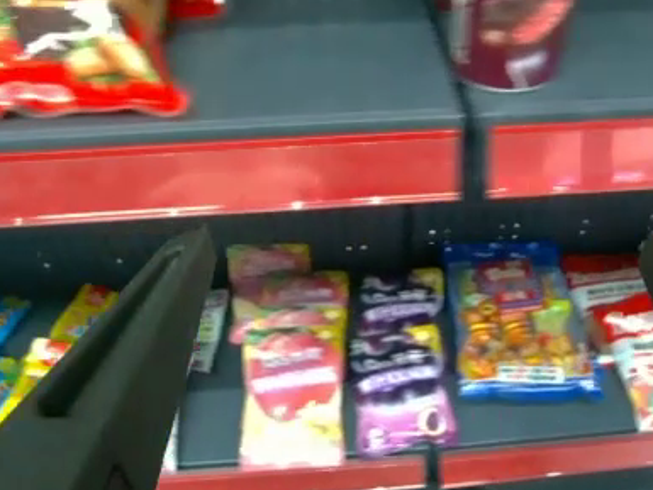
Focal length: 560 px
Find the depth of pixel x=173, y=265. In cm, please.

Around 11.2 centimeters.

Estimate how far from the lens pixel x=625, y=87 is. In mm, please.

313 millimeters, roughly.

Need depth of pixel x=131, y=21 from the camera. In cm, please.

About 34.0 centimeters.

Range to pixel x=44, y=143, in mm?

Somewhere near 324 millimeters.

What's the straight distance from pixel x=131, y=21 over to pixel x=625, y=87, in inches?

The distance is about 11.3 inches.

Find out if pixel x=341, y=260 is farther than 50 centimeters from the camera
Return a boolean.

true

